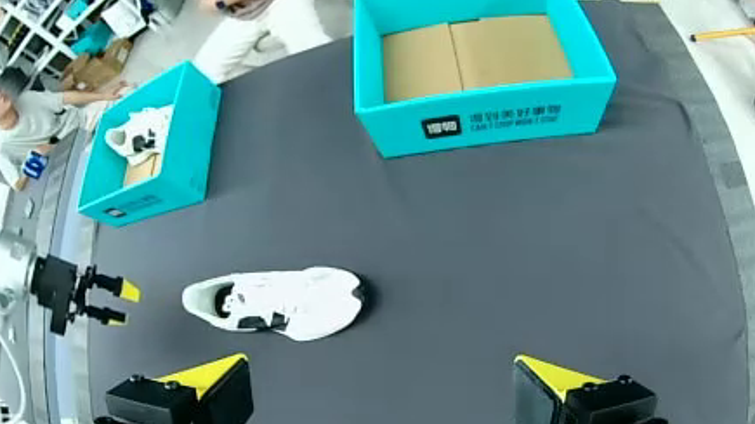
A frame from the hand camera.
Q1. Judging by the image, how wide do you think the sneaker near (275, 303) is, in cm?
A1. 9.1 cm

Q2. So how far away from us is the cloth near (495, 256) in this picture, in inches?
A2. 20.4 in

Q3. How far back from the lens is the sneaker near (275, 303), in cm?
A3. 51.7 cm

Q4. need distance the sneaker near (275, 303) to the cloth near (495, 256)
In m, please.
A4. 0.332 m

